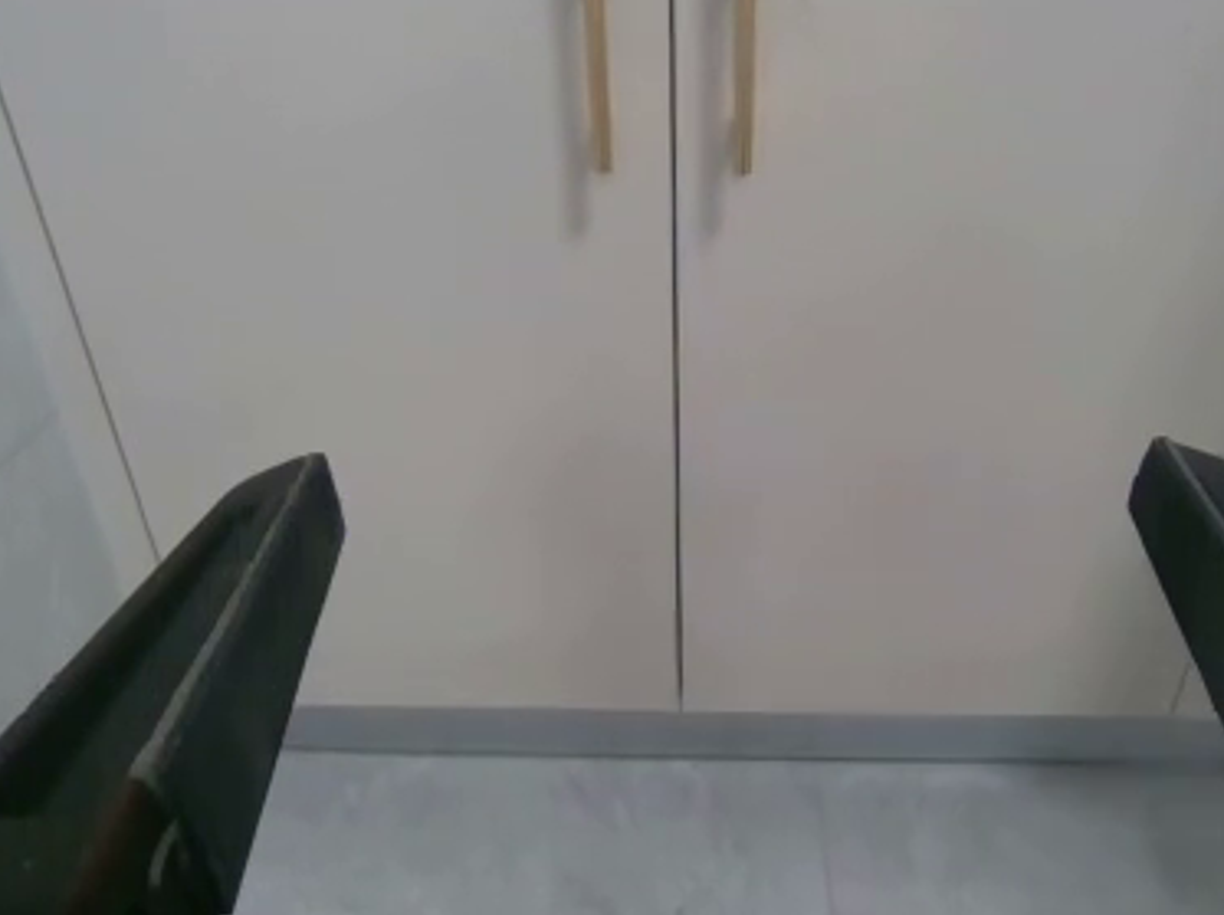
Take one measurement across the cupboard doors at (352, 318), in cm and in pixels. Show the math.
Actual size ≈ 38.9 cm
Edge pixels: (77, 318), (671, 318)
Apparent size = 671 − 77 = 594 px
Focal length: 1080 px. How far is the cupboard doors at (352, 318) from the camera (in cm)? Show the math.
Depth = focal length × actual size ÷ apparent size = 1080 × 38.9 ÷ 594 = 70.7 cm
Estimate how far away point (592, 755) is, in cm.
100.5
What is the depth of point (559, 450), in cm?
75.9
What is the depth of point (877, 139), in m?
0.63
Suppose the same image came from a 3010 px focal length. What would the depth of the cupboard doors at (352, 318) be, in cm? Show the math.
Depth = focal length × actual size ÷ apparent size = 3010 × 38.9 ÷ 594 = 197.1 cm
